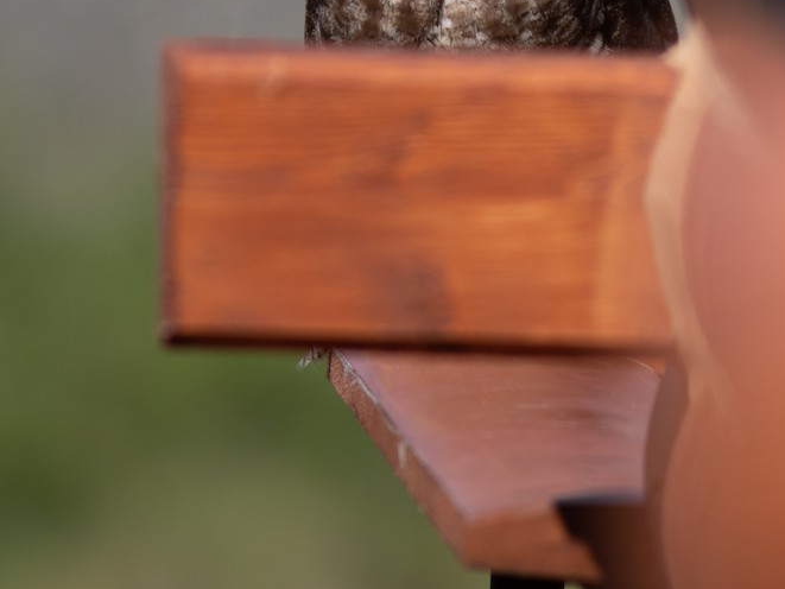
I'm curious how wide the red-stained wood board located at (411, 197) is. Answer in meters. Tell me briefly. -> About 0.14 m.
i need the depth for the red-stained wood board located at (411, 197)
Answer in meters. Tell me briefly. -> Roughly 1.62 m from the viewpoint.
